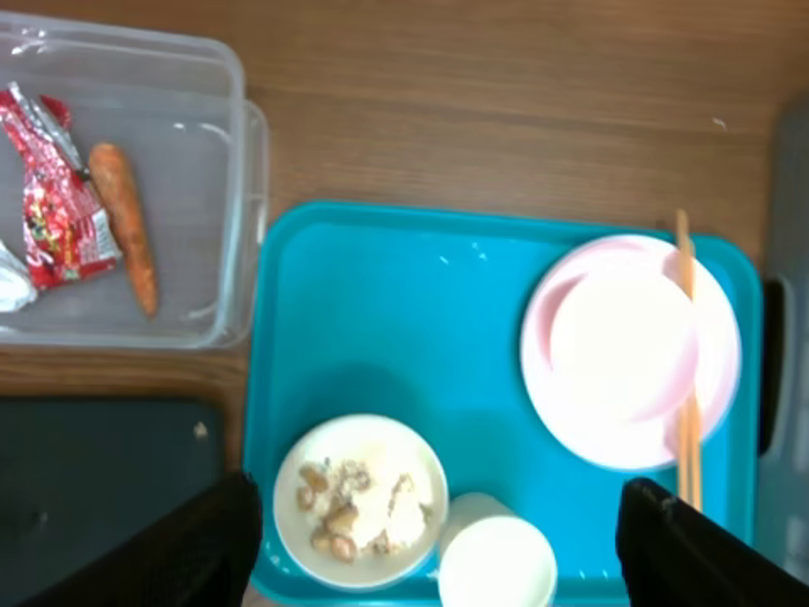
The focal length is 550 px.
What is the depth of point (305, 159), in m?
0.429
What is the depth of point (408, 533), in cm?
39.8
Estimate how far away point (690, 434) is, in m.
0.438
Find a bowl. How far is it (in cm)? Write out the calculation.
Location: (356, 437)
Edges: (273, 502), (447, 502)
Apparent size = 447 - 273 = 174 px
True size ≈ 12.2 cm
Distance = focal length × true size / apparent size = 550 × 12.2 / 174 = 38.6 cm
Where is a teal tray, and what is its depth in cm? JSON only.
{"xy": [396, 287], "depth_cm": 43.3}
